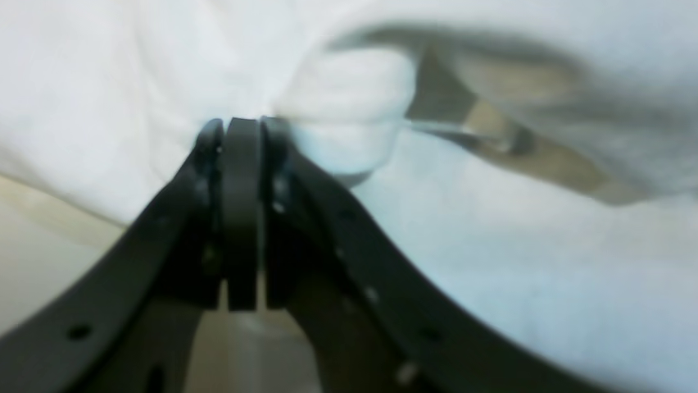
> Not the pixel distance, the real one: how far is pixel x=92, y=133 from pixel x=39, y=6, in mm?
approximately 46 millimetres
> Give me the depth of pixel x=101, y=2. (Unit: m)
approximately 0.128 metres
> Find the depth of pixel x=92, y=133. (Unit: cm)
approximately 12.6 centimetres
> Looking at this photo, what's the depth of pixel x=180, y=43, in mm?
approximately 122 millimetres
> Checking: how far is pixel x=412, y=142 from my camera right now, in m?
approximately 0.133 metres
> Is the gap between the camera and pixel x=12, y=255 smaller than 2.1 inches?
no
